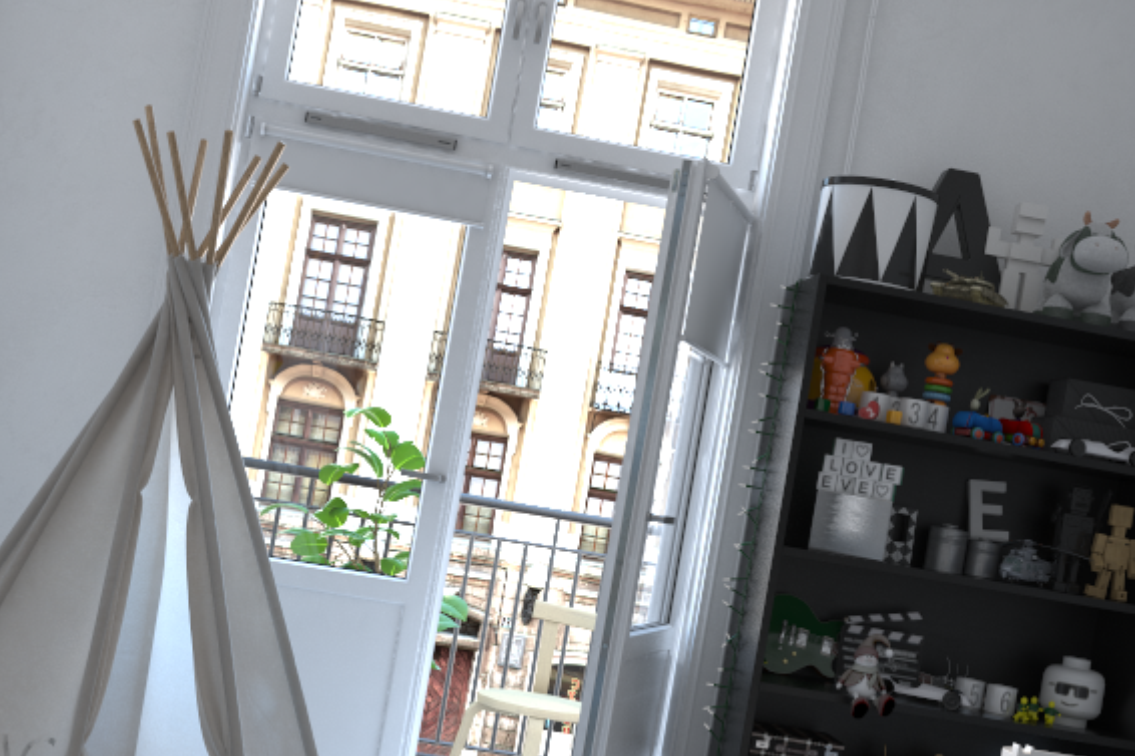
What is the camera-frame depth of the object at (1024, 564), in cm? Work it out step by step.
Edges: (965, 553), (1081, 569)
Physical size across the line of sight: about 27.1 cm
Apparent size = sqrt((1081 - 965)^2 + (569 - 553)^2) = 117 px
Focal length: about 1780 px
Depth = focal length * physical size / apparent size = 1780 * 27.1 / 117 = 412.3 cm
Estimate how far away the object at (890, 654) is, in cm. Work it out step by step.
Edges: (838, 650), (921, 650)
Physical size across the line of sight: about 19.4 cm
Apparent size = 921 - 838 = 83 px
Depth = focal length * physical size / apparent size = 1780 * 19.4 / 83 = 416.0 cm
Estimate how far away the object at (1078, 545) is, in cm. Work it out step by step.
Edges: (1084, 486), (1066, 592)
Physical size across the line of sight: about 25.3 cm
Apparent size = sqrt((1084 - 1066)^2 + (592 - 486)^2) = 108 px
Depth = focal length * physical size / apparent size = 1780 * 25.3 / 108 = 417.0 cm
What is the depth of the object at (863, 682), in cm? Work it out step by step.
Edges: (868, 637), (880, 716)
Physical size across the line of sight: about 17.5 cm
Apparent size = sqrt((880 - 868)^2 + (716 - 637)^2) = 80 px
Depth = focal length * physical size / apparent size = 1780 * 17.5 / 80 = 389.4 cm
